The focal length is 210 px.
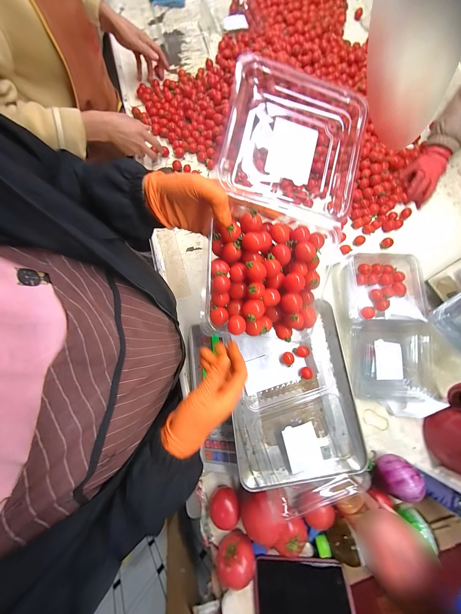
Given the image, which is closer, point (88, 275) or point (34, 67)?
point (88, 275)

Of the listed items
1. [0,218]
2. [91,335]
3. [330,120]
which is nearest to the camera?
[0,218]

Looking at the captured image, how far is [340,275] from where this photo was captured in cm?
57.4

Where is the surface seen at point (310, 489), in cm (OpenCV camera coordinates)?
(13.9, 31.7, 37.0)

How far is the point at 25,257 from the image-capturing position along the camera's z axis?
0.15m

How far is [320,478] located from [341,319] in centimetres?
34.8

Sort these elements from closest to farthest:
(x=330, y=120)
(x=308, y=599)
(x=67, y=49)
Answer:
(x=330, y=120), (x=308, y=599), (x=67, y=49)

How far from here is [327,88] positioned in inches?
10.68

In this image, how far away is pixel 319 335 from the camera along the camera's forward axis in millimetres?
445

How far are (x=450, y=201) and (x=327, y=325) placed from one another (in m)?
0.60

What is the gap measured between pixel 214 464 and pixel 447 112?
104.6 centimetres

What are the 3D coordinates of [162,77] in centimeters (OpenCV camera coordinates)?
(-21.7, -73.8, 68.2)

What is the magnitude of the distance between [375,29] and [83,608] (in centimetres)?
117.3

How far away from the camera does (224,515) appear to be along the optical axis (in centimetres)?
41.2

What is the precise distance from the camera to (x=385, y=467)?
1.472 feet

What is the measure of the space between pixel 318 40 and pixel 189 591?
148.2cm

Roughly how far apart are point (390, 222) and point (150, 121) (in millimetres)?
757

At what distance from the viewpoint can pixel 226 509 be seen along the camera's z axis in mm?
416

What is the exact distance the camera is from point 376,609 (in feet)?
1.24

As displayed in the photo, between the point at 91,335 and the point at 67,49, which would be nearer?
the point at 91,335

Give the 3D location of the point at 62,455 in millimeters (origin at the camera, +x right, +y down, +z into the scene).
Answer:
(-127, 112, 160)

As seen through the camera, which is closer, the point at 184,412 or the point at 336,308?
the point at 184,412

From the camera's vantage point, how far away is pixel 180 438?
0.24 meters
